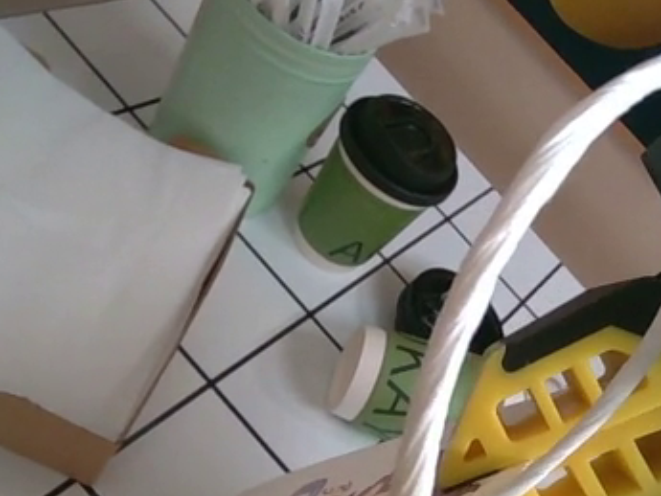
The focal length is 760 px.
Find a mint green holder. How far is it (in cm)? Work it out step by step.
Pixel: (253, 92)
Edge pixels: (183, 50), (314, 137)
Apparent span = sqrt((314 - 183)^2 + (137 - 50)^2) = 157 px
Actual span: about 9.6 cm
Distance = focal length * actual span / apparent span = 760 * 9.6 / 157 = 46.5 cm
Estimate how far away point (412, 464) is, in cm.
7.8
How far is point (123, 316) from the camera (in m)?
0.409
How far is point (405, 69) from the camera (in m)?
0.804
